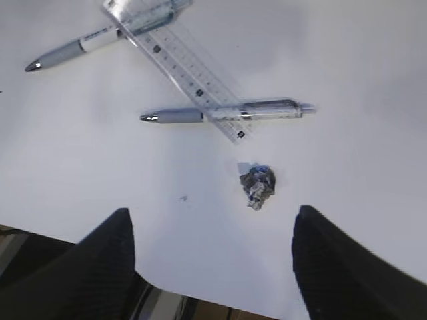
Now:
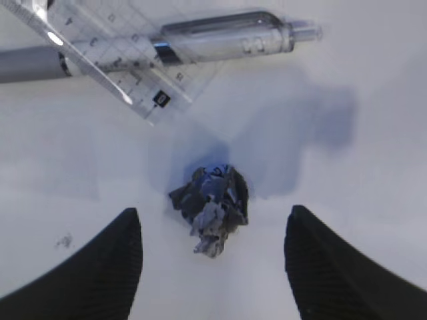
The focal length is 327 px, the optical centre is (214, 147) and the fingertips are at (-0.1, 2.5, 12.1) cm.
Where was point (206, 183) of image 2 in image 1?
[256, 174]
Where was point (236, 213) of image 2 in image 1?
[269, 189]
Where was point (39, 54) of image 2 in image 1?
[192, 112]
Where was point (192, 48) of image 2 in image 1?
[256, 113]
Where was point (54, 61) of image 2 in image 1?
[198, 116]
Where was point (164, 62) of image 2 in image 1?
[243, 119]
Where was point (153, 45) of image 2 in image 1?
[240, 111]
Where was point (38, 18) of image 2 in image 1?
[196, 99]
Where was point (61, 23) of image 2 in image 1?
[204, 101]
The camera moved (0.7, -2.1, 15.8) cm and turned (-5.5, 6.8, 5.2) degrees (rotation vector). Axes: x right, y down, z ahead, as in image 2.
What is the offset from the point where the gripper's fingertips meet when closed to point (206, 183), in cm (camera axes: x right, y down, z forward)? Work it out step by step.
In image 1: (256, 174)
Lens distortion: small
Without the rotation = (256, 174) rotated by (5.5, -6.8, -5.2) degrees = (218, 140)
Shift in y = 140 - 183 = -43 px
Pixels from centre = 140 - 147 = -7 px
Depth = (focal length * move down - pixels from centre * move ahead) / shift = (327 * (-2.1) - (-7) * 15.8) / (-43) = (-686.7 - (-110.6)) / (-43) = -576.1 / (-43) = 13.4 cm
Right of the camera = (x - centre x) * depth / focal length = (206 - 214) * 13.4 / 327 = -0.3 cm
Down from the camera = (y - centre y) * depth / focal length = (183 - 147) * 13.4 / 327 = 1.5 cm
From the fingertips = (right, down, depth) - fingertips = (-0.3, 1.5, 13.4) - (-0.1, 2.5, 12.1) = (-0.2, -1.0, 1.3) cm
Would the fingertips close on that exact spot? no
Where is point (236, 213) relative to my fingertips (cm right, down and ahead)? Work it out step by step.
In image 1: (269, 189)
Lens distortion: small
Without the rotation = (269, 189) rotated by (5.5, -6.8, -5.2) degrees = (232, 154)
Shift in y = 154 - 213 = -59 px
Pixels from centre = 154 - 147 = 7 px
Depth = (focal length * move down - pixels from centre * move ahead) / shift = (327 * (-2.1) - 7 * 15.8) / (-59) = (-686.7 - 110.6) / (-59) = -797.3 / (-59) = 13.5 cm
Right of the camera = (x - centre x) * depth / focal length = (236 - 214) * 13.5 / 327 = 0.9 cm
Down from the camera = (y - centre y) * depth / focal length = (213 - 147) * 13.5 / 327 = 2.7 cm
From the fingertips = (right, down, depth) - fingertips = (0.9, 2.7, 13.5) - (-0.1, 2.5, 12.1) = (1.0, 0.2, 1.4) cm
Would the fingertips close on that exact spot? maybe
